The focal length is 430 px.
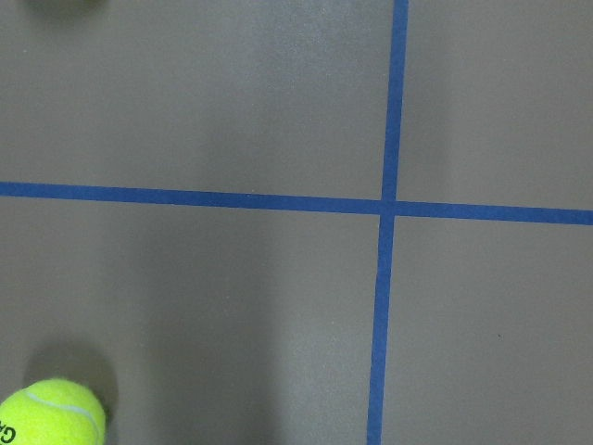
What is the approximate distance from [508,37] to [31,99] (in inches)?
13.00

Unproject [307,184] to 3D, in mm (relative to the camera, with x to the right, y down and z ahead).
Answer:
(7, -26, 295)

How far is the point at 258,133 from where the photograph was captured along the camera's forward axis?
0.295m

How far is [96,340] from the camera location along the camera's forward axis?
0.303m

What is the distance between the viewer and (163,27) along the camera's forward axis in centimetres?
29.4

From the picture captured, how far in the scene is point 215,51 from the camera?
293 mm

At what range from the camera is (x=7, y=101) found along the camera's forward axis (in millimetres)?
298

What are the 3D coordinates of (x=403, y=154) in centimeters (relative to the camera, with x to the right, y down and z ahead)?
(7.3, -4.6, 29.3)

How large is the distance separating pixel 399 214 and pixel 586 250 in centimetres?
13.0

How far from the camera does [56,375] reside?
0.305m

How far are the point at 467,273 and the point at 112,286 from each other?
0.248 meters

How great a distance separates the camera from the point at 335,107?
29.3 cm

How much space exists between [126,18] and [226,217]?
0.153 m

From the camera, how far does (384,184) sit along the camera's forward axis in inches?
11.58

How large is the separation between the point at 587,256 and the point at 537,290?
0.041 meters

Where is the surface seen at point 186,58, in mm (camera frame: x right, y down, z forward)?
(-76, -112, 294)

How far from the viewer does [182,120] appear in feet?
0.970

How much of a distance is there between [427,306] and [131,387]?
0.712ft
